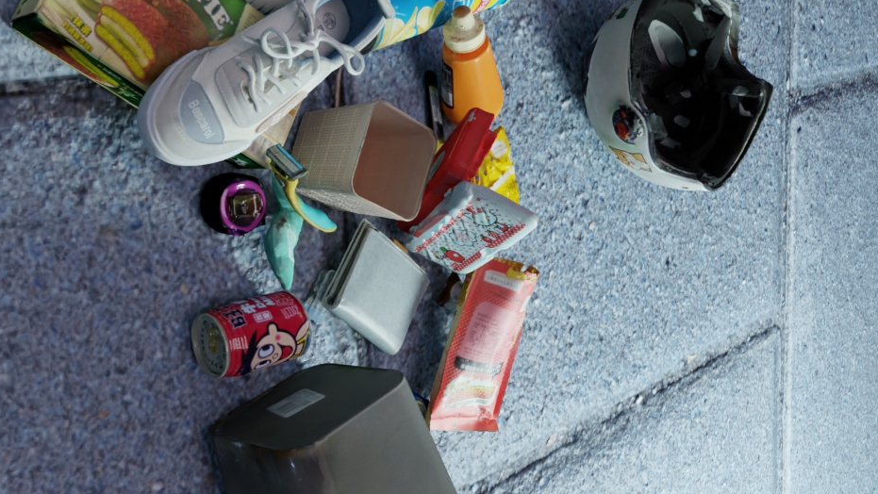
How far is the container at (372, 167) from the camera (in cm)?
81.8
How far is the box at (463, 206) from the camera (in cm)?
85.2
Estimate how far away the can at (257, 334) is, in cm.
79.3
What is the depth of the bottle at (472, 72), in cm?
89.9
